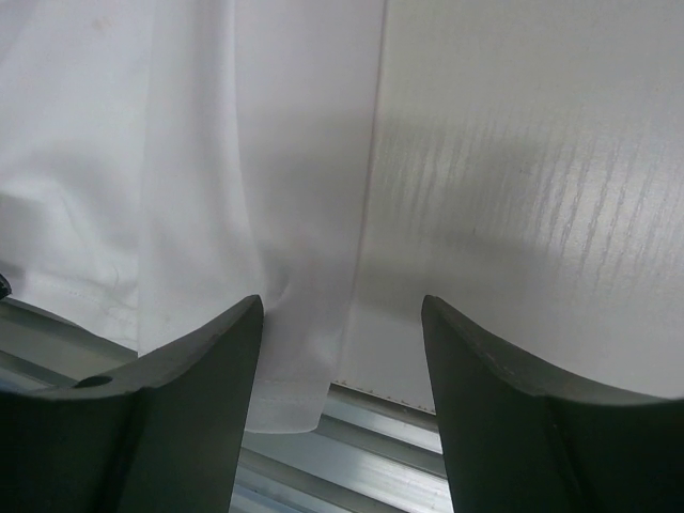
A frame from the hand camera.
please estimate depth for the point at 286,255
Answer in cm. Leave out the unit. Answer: 17.0
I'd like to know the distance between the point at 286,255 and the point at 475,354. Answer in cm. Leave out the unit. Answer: 9.6
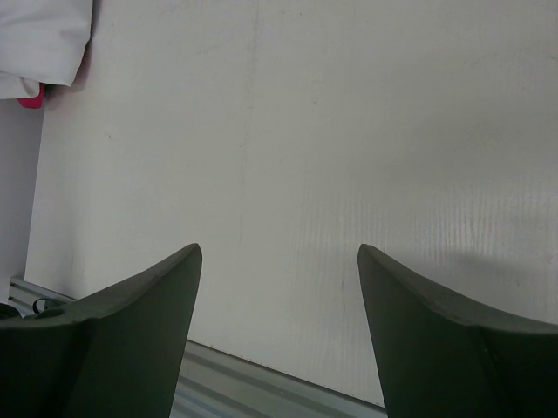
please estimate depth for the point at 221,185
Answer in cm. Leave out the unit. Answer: 39.0
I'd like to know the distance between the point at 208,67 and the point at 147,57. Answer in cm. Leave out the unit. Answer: 14.8
